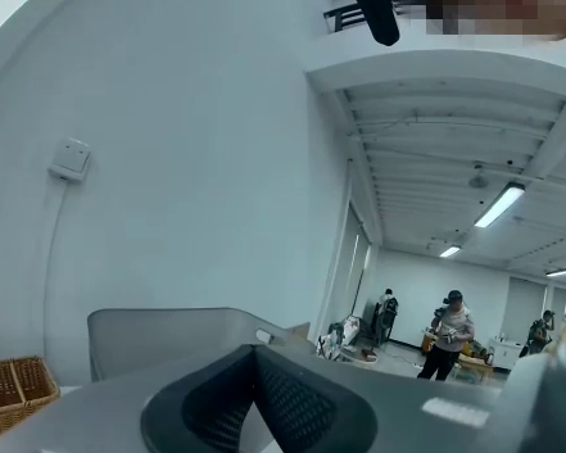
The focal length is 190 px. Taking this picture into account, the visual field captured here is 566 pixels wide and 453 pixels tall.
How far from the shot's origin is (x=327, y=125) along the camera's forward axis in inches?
60.03

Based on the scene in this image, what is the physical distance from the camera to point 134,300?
1.375 ft

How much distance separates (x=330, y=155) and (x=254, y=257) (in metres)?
1.15

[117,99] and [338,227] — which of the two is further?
[338,227]

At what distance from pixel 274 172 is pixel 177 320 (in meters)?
0.79

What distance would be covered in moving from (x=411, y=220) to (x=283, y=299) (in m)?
3.41

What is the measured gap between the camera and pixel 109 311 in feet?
0.70

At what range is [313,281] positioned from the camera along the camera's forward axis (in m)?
1.51

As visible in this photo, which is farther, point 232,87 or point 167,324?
point 232,87

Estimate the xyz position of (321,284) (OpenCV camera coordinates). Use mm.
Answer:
(353, 509, 1688)

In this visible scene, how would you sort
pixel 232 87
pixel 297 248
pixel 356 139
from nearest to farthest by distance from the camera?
pixel 232 87 → pixel 297 248 → pixel 356 139

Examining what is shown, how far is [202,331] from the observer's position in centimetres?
37.5

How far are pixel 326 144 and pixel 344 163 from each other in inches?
20.59

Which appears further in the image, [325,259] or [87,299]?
[325,259]

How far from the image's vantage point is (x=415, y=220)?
11.194ft

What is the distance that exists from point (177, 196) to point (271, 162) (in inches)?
20.38

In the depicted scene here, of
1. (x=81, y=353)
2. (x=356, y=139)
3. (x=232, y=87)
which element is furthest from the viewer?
(x=356, y=139)

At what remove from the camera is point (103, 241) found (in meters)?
0.36

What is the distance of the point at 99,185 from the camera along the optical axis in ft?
1.14

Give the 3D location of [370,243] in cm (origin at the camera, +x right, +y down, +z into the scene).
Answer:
(220.5, 38.1, 478.8)

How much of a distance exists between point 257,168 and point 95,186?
62.2 centimetres

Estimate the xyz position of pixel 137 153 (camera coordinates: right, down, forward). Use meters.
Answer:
(-0.377, -0.211, 0.424)

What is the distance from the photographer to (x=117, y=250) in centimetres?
38.7
